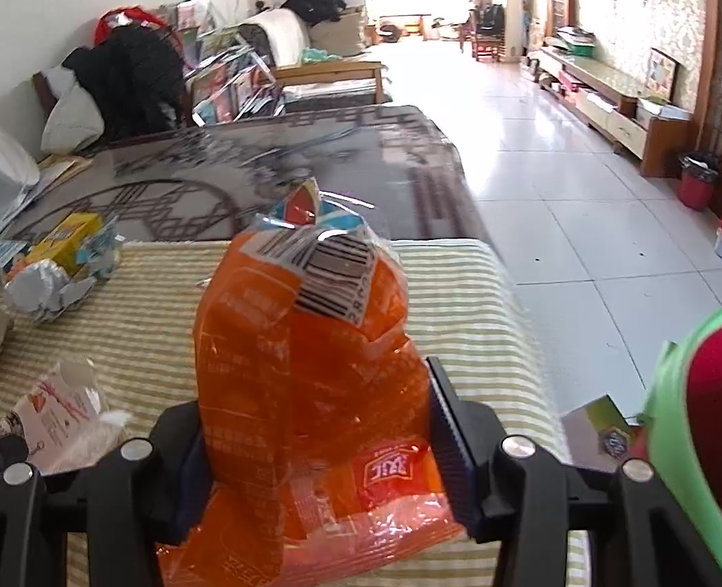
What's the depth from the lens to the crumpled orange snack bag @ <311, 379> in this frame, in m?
0.09 metres from the camera.
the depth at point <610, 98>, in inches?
87 inches.
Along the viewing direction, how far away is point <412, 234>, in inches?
It's 16 inches away.
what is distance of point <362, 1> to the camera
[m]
3.01 metres from the camera.
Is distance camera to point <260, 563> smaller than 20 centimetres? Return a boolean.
true
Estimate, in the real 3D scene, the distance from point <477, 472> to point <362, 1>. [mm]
It comes to 3865 millimetres.
